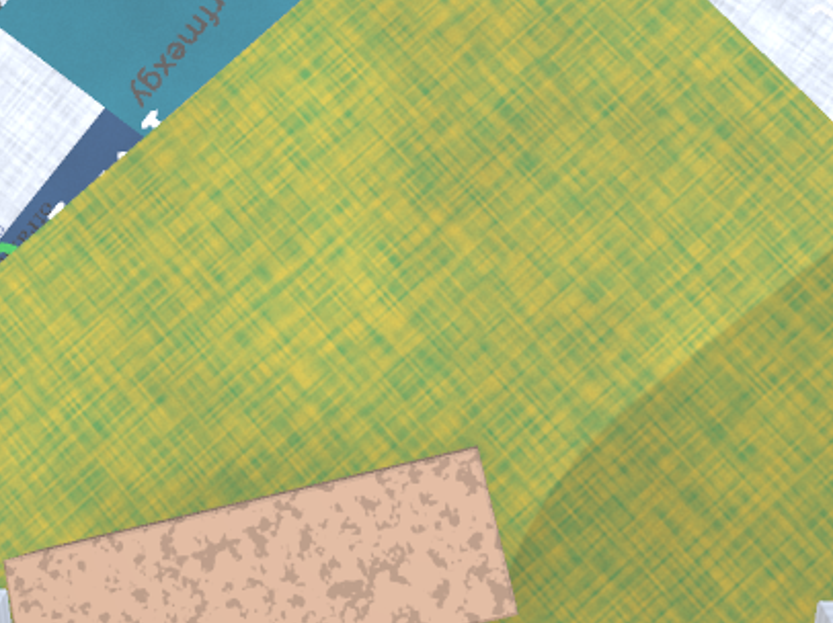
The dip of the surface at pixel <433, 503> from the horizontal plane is 0°.
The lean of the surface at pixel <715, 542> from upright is 90°.
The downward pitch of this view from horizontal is 84°.
